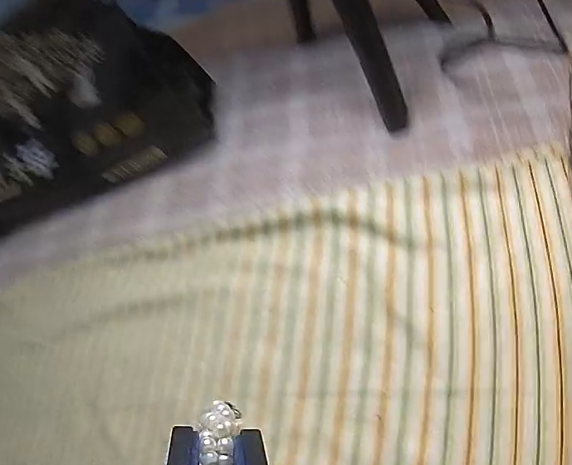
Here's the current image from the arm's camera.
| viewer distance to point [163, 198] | 325 millimetres |
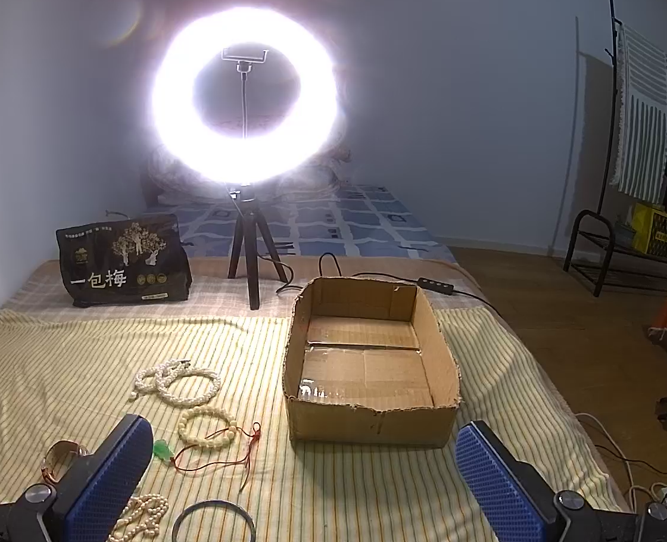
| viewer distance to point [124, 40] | 937 millimetres |
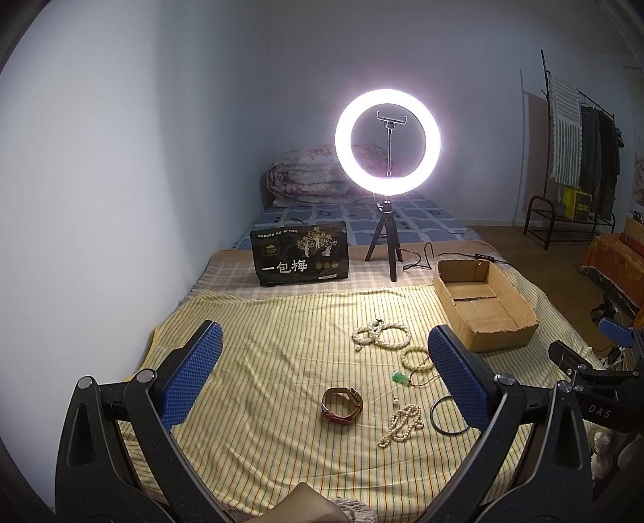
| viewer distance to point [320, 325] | 482 millimetres |
